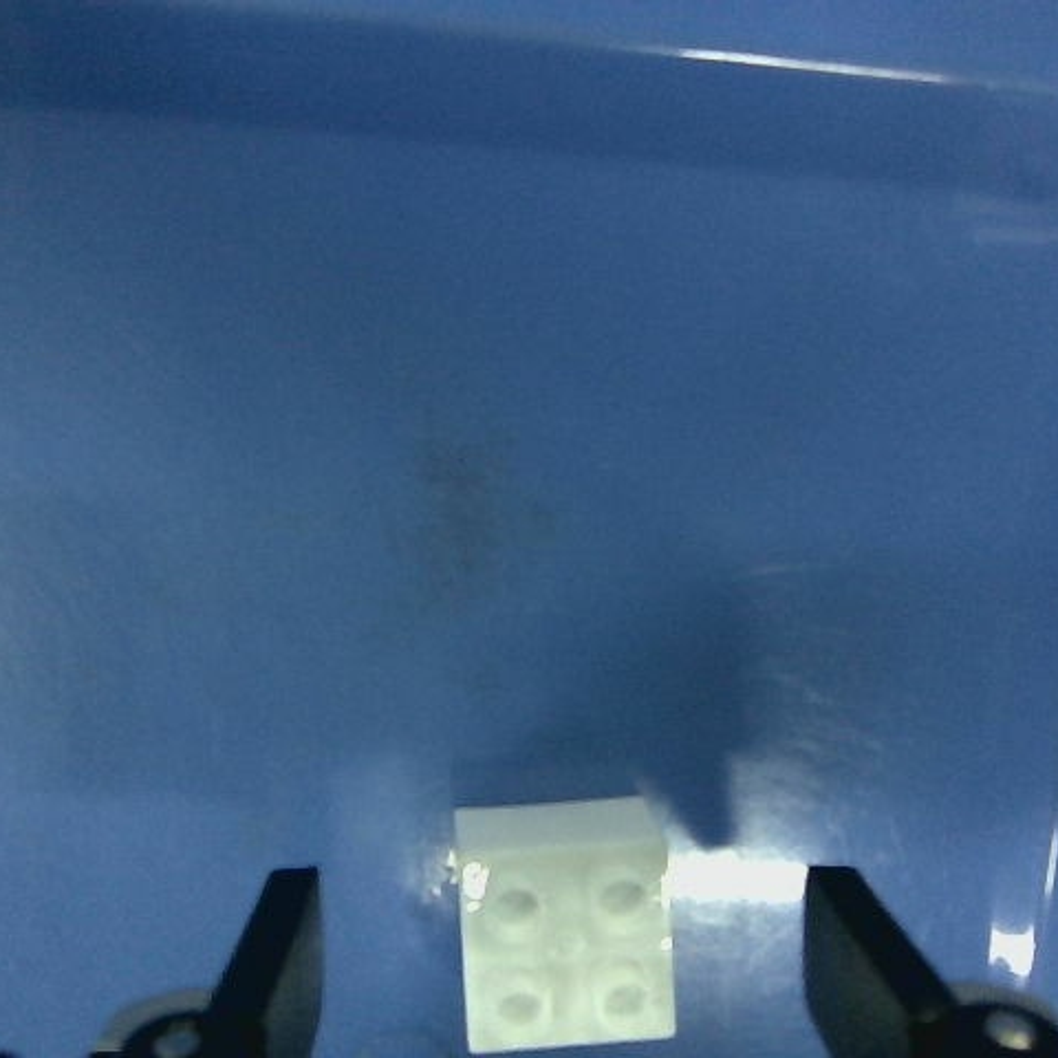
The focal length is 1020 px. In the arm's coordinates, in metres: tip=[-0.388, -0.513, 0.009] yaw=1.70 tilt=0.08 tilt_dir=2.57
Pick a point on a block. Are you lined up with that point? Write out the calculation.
Block: pixel (565, 913)
Spot straight below the gripper: (569, 899)
Error right in the picture ≈ -0.001 m
Error up in the picture ≈ 0.000 m
Picture right, in the arm's axes = (cos(yaw), sin(yaw)) = (cos(1.70), sin(1.70)) = (-0.129, 0.992)
Picture up, in the arm's axes = (-sin(yaw), cos(yaw)) = (-0.992, -0.129)
Move = error right × picture right + error up × picture up = -0.001 × (-0.129, 0.992) + 0.000 × (-0.992, -0.129) = (0.000, -0.001) m
Target = tip + move = (-0.388, -0.513) + (0.000, -0.001) = (-0.388, -0.514) m
Distance to move = √(0.000² + (-0.001)²) = 0.001 m
Lined up (within 0.02 m)? 0.001 < 0.02, so yes
